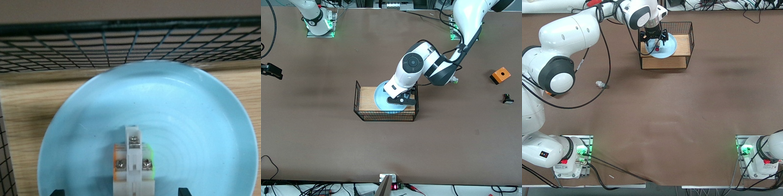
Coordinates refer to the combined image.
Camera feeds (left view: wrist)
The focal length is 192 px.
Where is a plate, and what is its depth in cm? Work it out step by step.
Pixel: (206, 128)
Edge pixels: (40, 148), (257, 148)
Span in pixels = 257 - 40 = 217 px
True span ≈ 18.0 cm
Depth = focal length * true span / span in pixels = 192 * 18.0 / 217 = 15.9 cm
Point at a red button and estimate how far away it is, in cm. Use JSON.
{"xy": [132, 170], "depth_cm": 13.5}
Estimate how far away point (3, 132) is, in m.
0.170
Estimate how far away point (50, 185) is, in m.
0.153
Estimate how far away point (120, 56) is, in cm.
12.2
